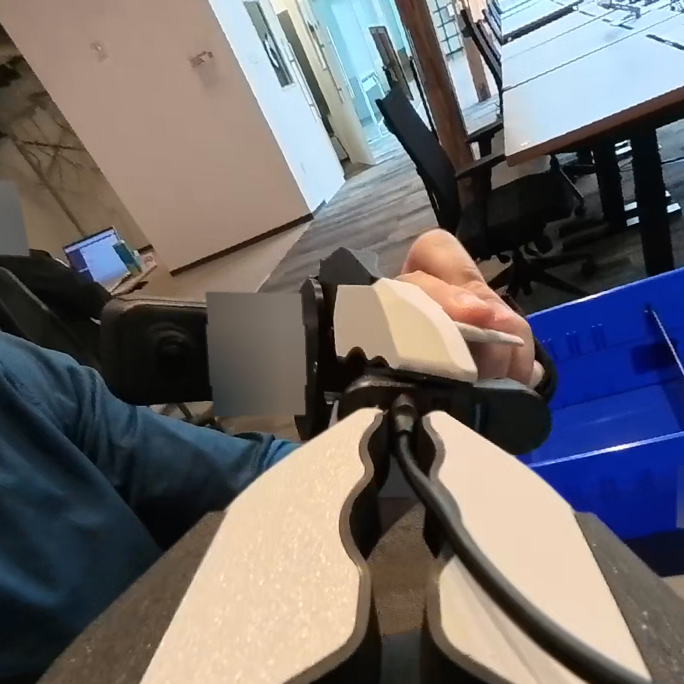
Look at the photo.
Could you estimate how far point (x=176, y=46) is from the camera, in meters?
Point (x=176, y=46) sits about 5.651 meters away.
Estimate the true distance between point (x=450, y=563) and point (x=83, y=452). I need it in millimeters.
Estimated: 422 millimeters.
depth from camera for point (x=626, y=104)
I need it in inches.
62.7 inches.
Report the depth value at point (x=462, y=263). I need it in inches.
The camera is 8.6 inches from point (x=462, y=263).
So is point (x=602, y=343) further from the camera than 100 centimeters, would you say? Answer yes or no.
No
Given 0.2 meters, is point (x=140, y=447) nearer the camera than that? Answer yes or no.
No
